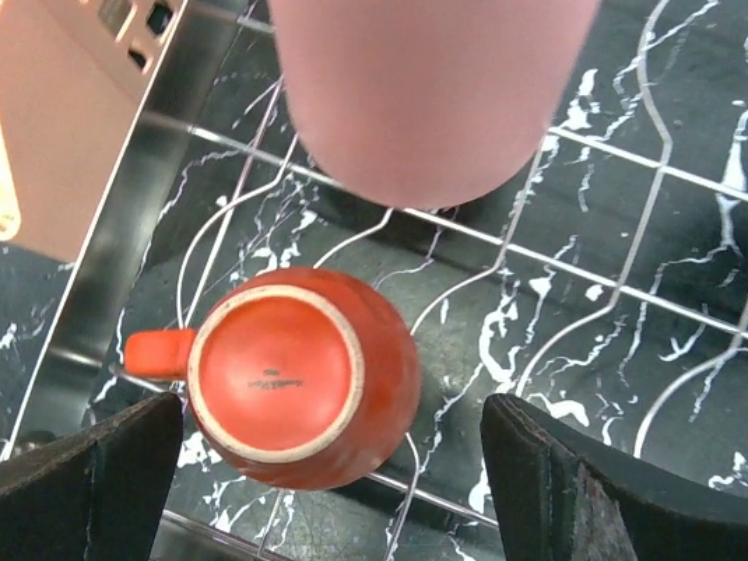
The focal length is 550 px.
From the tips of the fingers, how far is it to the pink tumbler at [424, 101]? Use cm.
7.8
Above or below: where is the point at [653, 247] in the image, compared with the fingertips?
above
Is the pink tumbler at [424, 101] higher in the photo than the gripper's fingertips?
yes
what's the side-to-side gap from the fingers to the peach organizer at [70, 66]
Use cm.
left: 8.4
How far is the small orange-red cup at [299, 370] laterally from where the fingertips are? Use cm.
left: 0.5
